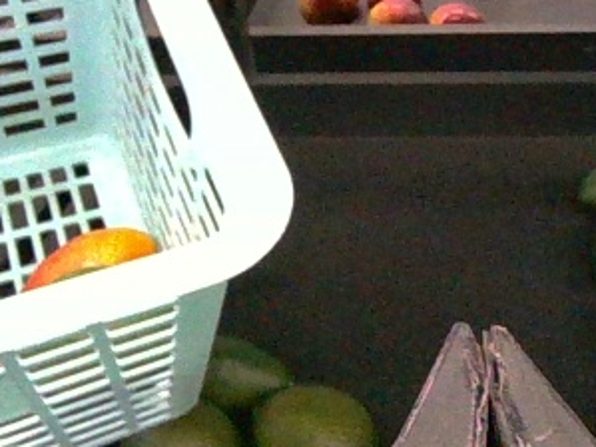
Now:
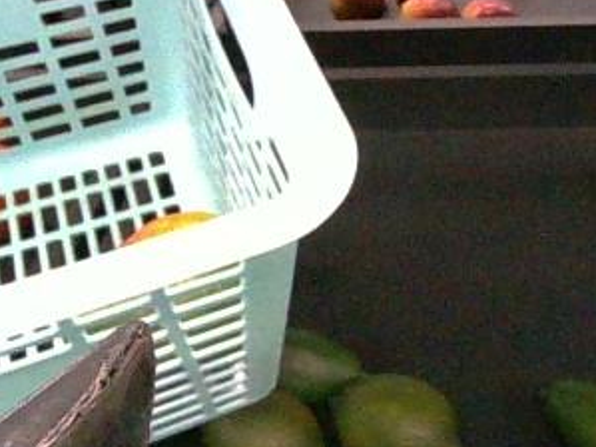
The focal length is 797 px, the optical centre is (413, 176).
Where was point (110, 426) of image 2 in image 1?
on the gripper
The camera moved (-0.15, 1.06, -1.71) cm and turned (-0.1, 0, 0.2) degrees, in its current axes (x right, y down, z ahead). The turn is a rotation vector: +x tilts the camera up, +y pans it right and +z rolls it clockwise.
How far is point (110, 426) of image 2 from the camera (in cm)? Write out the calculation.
Match in image 1: it moves with the camera, so can't triangulate
Depth ≈ 8.6 cm
